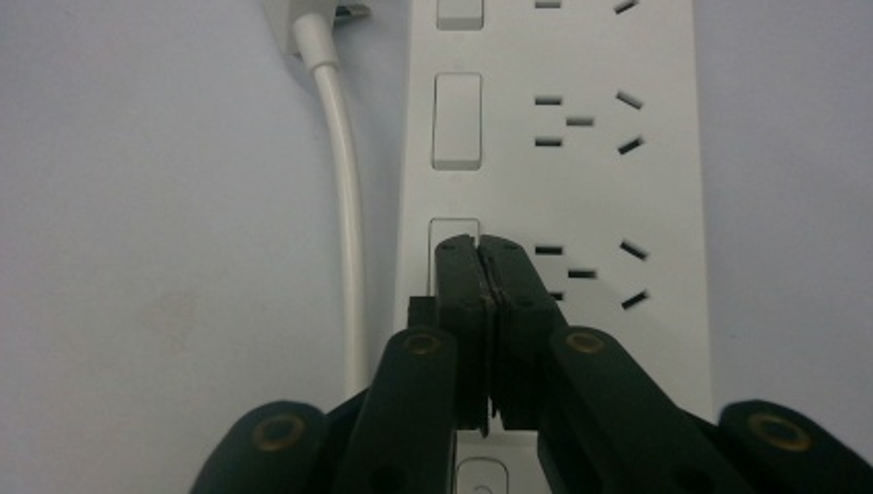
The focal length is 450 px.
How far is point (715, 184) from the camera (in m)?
0.148
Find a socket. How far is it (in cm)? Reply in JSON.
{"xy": [579, 184], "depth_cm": 12.7}
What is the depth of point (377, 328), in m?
0.150
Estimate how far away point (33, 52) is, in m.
0.176
